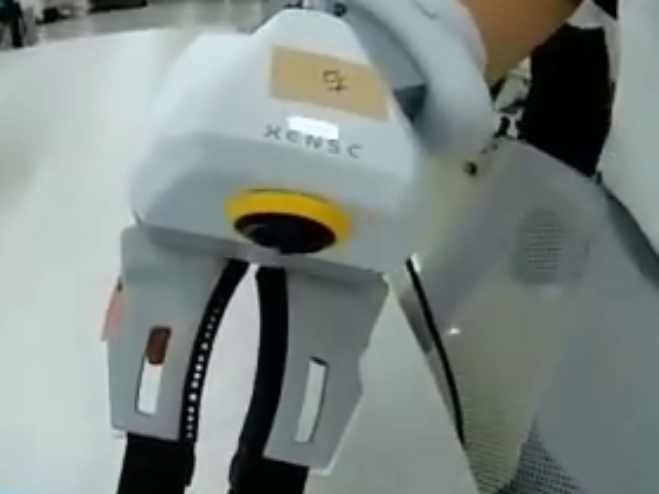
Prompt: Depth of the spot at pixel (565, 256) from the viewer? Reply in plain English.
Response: Looking through the camera, the spot at pixel (565, 256) is about 308 mm away.

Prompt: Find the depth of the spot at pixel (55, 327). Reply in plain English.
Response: The depth of the spot at pixel (55, 327) is 334 mm.

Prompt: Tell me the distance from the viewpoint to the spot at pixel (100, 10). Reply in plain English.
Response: From where the picture was taken, the spot at pixel (100, 10) is about 5202 mm away.

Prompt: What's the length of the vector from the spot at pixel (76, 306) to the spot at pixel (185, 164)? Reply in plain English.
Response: In the real scene, the spot at pixel (76, 306) and the spot at pixel (185, 164) are separated by 320 mm, point to point.

